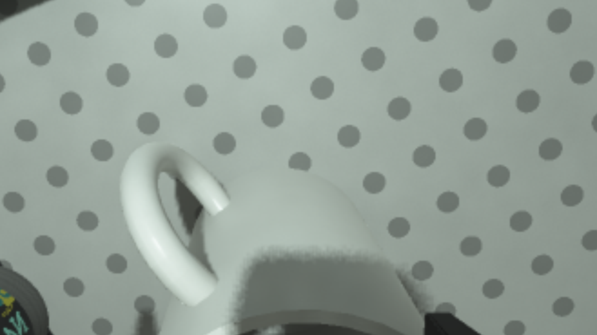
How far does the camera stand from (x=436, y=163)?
0.714 ft

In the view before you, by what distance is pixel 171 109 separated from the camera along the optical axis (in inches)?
7.94

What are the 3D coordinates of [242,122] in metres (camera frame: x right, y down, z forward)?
(-0.024, -0.019, 0.206)

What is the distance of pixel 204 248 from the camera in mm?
154

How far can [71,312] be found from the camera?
0.221m

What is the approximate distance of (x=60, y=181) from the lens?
205 millimetres

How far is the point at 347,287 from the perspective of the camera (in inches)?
4.57

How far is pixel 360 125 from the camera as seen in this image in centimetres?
21.0

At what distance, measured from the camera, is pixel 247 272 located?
0.400 feet

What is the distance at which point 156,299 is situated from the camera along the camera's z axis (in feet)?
0.730
